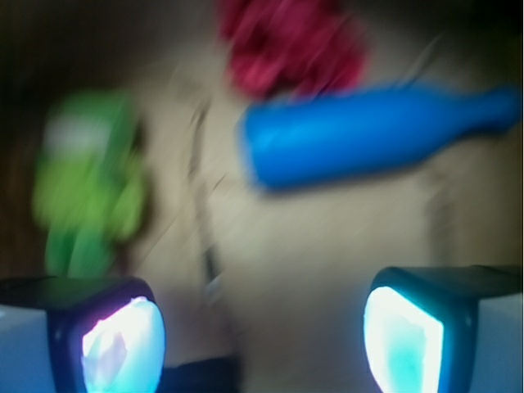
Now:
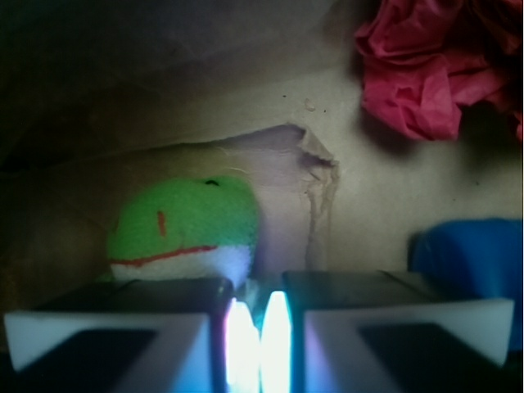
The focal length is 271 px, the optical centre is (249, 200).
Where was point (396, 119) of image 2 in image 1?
[246, 73]
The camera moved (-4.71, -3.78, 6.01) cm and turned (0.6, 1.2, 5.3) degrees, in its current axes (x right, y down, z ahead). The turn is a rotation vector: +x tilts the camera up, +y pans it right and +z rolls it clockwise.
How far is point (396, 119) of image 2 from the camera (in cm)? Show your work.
In image 1: (246, 73)
Lens distortion: small
Corrected for the turn = (246, 73) rotated by (-0.6, -1.2, -5.3) degrees = (229, 77)
Shift in x = 229 - 396 = -167 px
Pixels from centre = 229 - 249 = -20 px
Depth = (focal length * move right - pixels from centre * move ahead) / shift = (271 * (-4.71) - (-20) * 6.01) / (-167) = (-1276.41 - (-120.2)) / (-167) = -1156.21 / (-167) = 6.9 cm
